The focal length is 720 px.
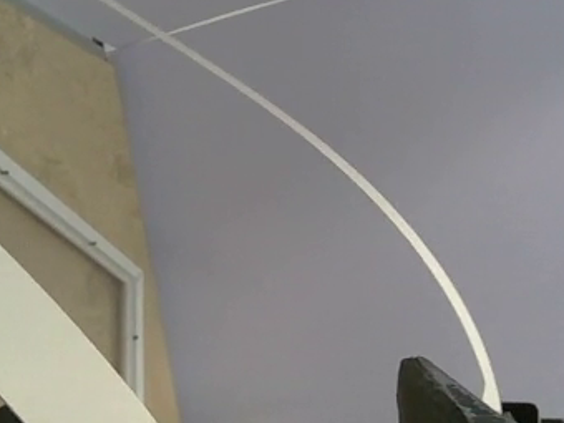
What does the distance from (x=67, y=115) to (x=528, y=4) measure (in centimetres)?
57.1

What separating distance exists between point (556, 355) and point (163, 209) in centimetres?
54.1

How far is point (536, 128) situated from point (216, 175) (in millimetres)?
413

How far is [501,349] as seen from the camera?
0.868 m

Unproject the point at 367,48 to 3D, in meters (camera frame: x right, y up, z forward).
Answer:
(0.110, 0.209, 0.932)

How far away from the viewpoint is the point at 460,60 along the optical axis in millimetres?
903

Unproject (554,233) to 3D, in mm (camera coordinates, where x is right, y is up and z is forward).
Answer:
(332, -27, 862)

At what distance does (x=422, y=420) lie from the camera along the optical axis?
0.121m

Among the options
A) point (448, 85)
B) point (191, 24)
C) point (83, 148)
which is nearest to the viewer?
point (83, 148)

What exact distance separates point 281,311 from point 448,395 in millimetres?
827

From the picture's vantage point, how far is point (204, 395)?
3.111 ft

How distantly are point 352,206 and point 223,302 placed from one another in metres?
0.214

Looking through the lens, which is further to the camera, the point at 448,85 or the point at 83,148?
the point at 448,85

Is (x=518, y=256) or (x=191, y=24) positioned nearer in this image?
(x=518, y=256)

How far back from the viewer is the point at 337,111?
935mm

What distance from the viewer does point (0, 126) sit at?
26.64 inches

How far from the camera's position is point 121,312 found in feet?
2.677

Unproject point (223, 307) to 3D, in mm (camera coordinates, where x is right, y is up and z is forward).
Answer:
(-78, -129, 951)

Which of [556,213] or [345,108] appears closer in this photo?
[556,213]

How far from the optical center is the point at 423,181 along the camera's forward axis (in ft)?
2.964

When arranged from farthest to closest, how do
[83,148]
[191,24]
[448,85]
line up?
1. [191,24]
2. [448,85]
3. [83,148]

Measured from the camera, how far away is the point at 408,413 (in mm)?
133
